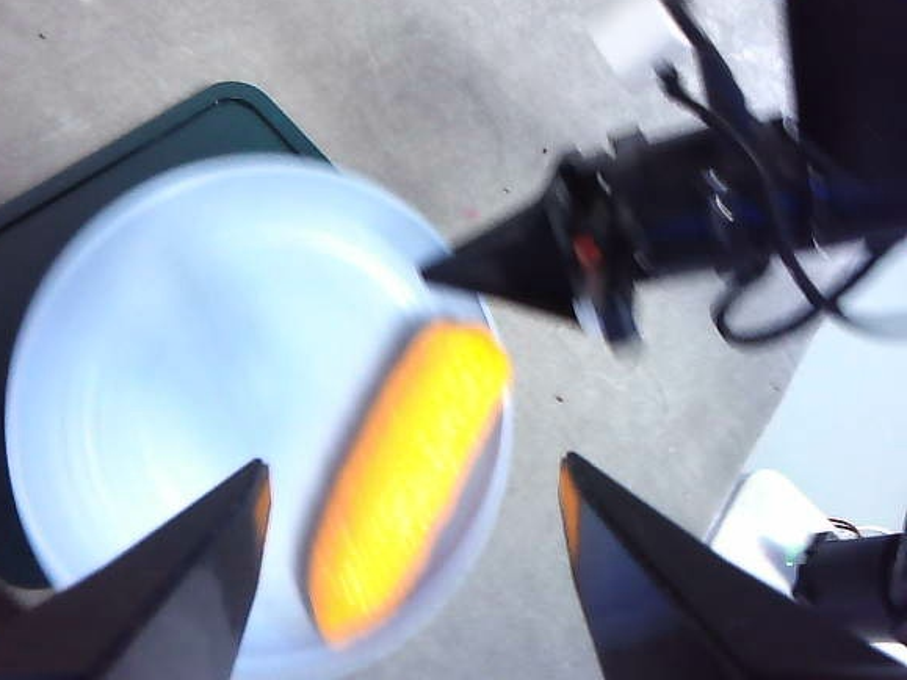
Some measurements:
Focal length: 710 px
Measure the sideways offset of the corn near (406, 477) from the jaws. Answer in m.
left: 0.006 m
How far does the TCP still need to travel forward to reach the level of the plate near (188, 383)?
A: 0.177 m B: 0.377 m C: 0.083 m
A
Along the gripper's pointing direction, how far is the fingertip plane from the corn near (406, 477)?
A: 0.264 m B: 0.736 m C: 0.440 m D: 0.158 m
D
The plate near (188, 383) sits on which side of the fingers, left or right?
A: right B: left
B
